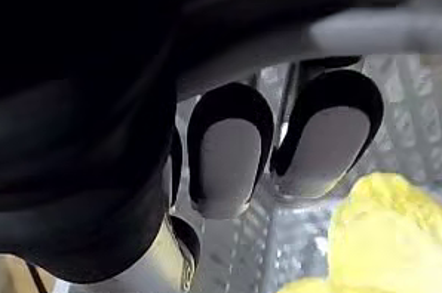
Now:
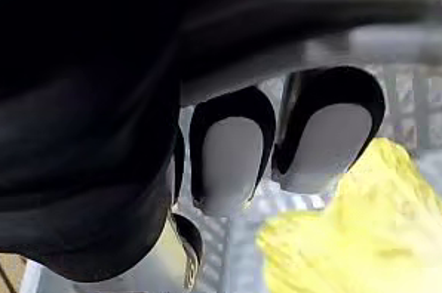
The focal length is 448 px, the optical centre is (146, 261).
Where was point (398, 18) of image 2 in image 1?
on the gripper
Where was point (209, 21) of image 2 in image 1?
on the gripper
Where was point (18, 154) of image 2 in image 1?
on the gripper
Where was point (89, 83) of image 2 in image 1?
on the gripper
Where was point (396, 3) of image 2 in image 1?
on the gripper
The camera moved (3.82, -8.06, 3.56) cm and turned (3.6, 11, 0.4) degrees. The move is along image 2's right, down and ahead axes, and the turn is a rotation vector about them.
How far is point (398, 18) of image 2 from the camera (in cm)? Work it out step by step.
Same point in image 1: it moves with the camera, so can't triangulate
Estimated depth ≈ 6.6 cm
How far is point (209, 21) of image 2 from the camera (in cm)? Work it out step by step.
Same point in image 1: it moves with the camera, so can't triangulate
Estimated depth ≈ 6.5 cm
